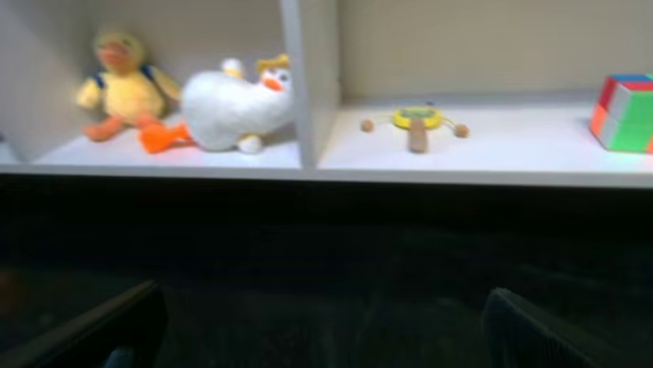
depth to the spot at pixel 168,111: 44.8 cm
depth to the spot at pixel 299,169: 29.7 cm
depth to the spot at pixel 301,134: 27.9 cm
